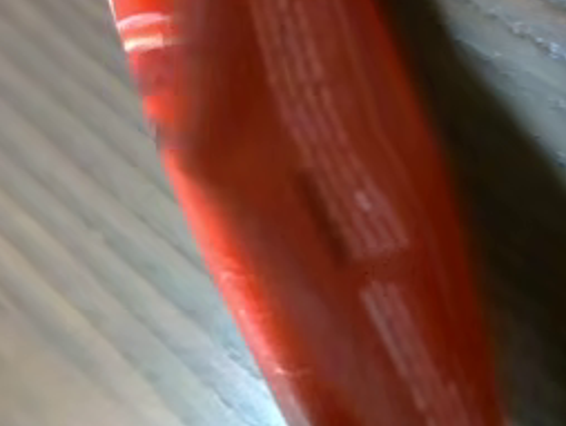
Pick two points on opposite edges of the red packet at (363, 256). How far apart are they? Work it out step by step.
Real size: about 2.7 cm
Endpoints: (234, 314), (458, 214)
Size in pixels = sqrt((458 - 234)^2 + (314 - 214)^2) = 245 px
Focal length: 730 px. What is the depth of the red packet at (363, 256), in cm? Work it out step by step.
Depth = focal length * real size / size in pixels = 730 * 2.7 / 245 = 8.0 cm
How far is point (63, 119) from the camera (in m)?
0.118
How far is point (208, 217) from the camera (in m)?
0.074
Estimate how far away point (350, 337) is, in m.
0.075
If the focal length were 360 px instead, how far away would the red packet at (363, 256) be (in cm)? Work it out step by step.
Depth = focal length * real size / size in pixels = 360 * 2.7 / 245 = 4.0 cm
